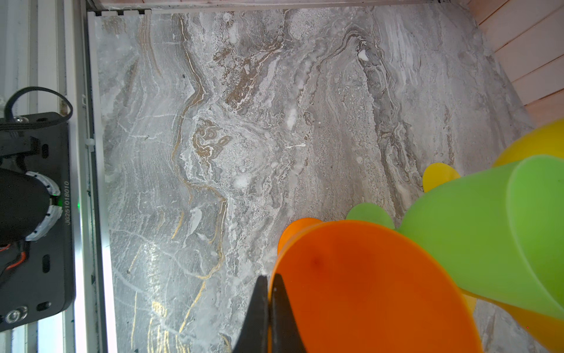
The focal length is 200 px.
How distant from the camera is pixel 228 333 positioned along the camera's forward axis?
208 mm

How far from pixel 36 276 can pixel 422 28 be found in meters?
0.66

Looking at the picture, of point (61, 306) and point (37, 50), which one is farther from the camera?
point (37, 50)

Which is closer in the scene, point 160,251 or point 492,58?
point 160,251

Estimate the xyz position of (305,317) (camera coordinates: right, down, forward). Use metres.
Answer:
(0.013, 0.046, 0.067)

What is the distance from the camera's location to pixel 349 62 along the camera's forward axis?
0.33 metres

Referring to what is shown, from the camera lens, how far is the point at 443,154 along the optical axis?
1.026ft

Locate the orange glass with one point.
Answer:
(366, 290)

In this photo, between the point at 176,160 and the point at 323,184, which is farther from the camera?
the point at 323,184

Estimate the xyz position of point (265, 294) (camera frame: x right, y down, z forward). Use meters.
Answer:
(-0.001, 0.045, 0.079)

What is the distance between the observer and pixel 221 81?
280mm

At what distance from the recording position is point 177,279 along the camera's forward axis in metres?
0.21

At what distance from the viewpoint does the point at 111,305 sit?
0.652 ft

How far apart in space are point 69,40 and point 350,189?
417mm

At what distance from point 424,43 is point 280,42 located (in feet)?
0.93

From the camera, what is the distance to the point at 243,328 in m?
0.07

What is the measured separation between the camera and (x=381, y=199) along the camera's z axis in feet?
0.90

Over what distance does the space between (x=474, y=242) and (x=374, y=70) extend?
30.3 cm
